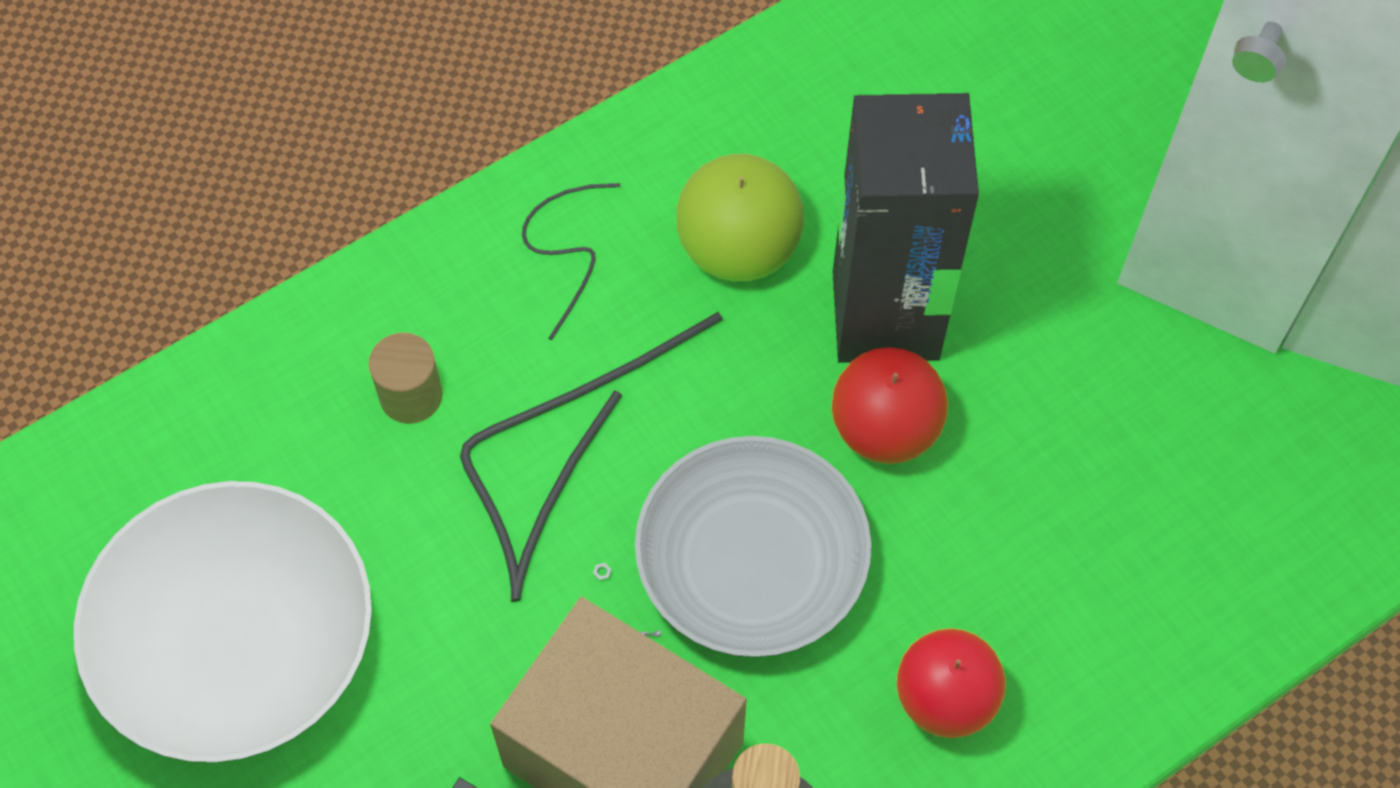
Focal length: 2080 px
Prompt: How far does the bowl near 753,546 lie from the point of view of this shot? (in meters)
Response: 1.29 m

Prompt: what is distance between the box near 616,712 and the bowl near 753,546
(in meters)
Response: 0.18 m

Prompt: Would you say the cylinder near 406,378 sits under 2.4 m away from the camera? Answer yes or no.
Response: Yes

